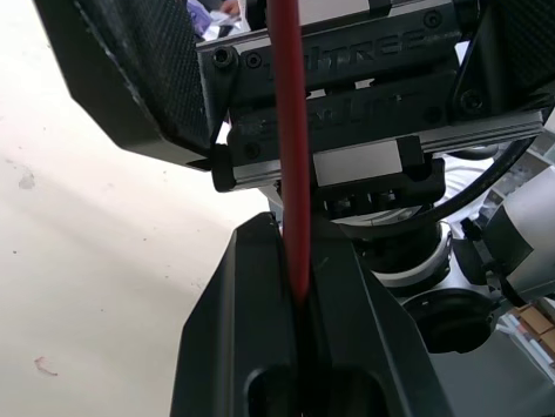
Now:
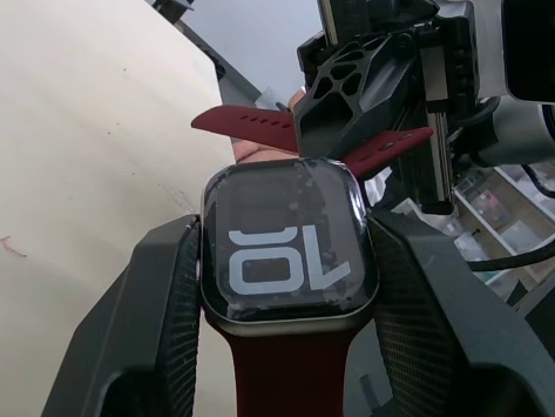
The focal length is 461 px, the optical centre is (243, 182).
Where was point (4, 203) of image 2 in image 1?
[40, 325]
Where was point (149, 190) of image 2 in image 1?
[182, 292]
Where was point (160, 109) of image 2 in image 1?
[198, 207]
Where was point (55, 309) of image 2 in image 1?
out of view
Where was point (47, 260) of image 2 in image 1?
[76, 376]
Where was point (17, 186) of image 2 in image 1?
[53, 306]
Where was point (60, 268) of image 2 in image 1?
[88, 383]
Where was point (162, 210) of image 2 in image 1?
hidden
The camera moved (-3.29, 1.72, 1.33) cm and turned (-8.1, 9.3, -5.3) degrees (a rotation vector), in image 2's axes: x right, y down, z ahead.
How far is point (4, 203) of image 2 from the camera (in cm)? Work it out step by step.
Match in image 1: (40, 325)
Lens distortion: small
Without the rotation = (40, 325) rotated by (8.1, -9.3, 5.3) degrees = (-59, 242)
Parallax in x = -59 − 4 = -63 px
Pixels from centre = -59 − 243 = -302 px
Depth = (focal length × move right − pixels from centre × move ahead) / parallax = (461 × (-3.29) − (-302) × 1.33) / (-63) = (-1516.69 − (-401.66)) / (-63) = -1115.03 / (-63) = 17.7 cm
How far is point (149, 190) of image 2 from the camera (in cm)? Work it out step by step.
Match in image 1: (182, 292)
Lens distortion: small
Without the rotation = (182, 292) rotated by (8.1, -9.3, 5.3) degrees = (99, 218)
Parallax in x = 99 − 149 = -50 px
Pixels from centre = 99 − 243 = -144 px
Depth = (focal length × move right − pixels from centre × move ahead) / parallax = (461 × (-3.29) − (-144) × 1.33) / (-50) = (-1516.69 − (-191.52)) / (-50) = -1325.17 / (-50) = 26.5 cm
